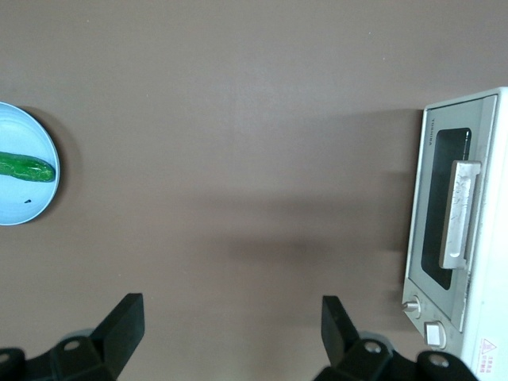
planar TCP move to the silver bar handle at 464,170 (mm) ... right by 253, up by 51
the white oven at 456,282 horizontal side vs hand ... right
sensor-to-white oven at 456,282 distance (mm) ... 402
the silver bar handle at 464,170 distance from lens (mm) ... 358
